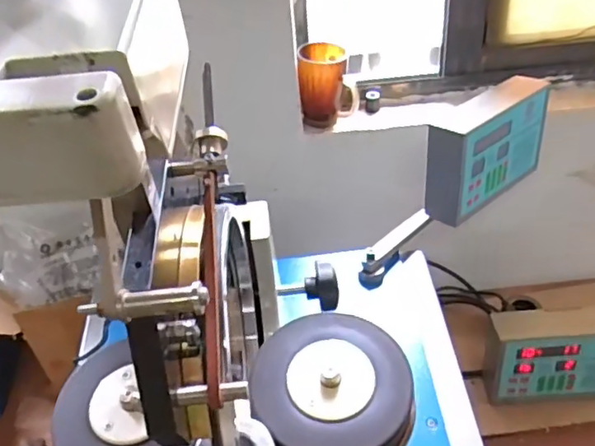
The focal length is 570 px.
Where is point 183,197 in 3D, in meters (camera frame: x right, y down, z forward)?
(-0.098, -0.022, 0.493)

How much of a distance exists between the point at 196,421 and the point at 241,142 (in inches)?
22.56

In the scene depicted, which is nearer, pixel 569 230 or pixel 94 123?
pixel 94 123

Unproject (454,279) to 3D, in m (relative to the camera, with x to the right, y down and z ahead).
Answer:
(0.304, 0.109, 1.107)

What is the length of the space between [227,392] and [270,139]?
0.596m

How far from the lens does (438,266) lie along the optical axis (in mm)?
1069

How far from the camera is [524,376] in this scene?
2.921 ft

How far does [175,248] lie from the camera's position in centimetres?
44.3

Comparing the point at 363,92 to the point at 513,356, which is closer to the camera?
the point at 513,356

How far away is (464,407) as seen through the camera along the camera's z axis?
0.681 meters

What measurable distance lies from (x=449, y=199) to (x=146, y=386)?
1.818 ft

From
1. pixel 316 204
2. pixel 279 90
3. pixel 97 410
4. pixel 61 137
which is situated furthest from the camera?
pixel 316 204

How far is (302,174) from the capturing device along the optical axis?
96.2 centimetres

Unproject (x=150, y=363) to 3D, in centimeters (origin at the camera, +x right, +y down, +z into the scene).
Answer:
(-9.3, 8.9, 36.1)

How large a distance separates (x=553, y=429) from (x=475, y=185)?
1.354ft

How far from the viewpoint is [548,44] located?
0.956m

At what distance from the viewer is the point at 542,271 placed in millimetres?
1086

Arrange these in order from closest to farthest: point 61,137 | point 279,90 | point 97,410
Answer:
point 61,137
point 97,410
point 279,90

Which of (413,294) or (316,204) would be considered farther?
(316,204)

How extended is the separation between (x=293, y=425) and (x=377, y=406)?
2.65 inches

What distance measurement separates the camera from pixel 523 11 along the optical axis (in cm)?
94.2

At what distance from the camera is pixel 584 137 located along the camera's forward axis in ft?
3.133

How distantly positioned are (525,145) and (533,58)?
192 millimetres
